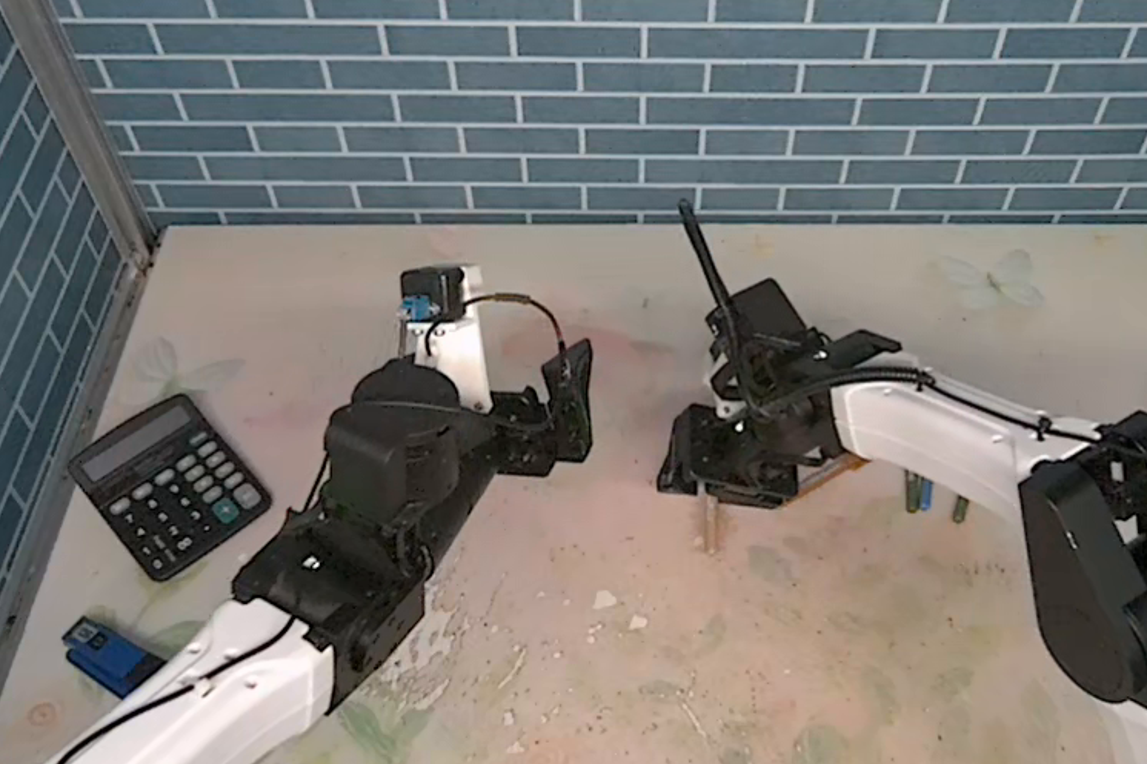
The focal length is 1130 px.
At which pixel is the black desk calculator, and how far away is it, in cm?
(177, 495), 100.4 cm
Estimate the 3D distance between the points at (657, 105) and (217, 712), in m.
0.775
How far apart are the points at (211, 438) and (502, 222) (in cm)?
39.4
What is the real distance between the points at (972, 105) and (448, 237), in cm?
56.7
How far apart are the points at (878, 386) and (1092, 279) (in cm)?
62.2
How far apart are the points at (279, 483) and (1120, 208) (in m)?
0.937
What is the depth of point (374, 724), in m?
0.897
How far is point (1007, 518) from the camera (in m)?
0.630
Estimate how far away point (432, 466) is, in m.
0.600
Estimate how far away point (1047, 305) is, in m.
1.190
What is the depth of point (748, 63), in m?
1.104
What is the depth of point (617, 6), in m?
1.053
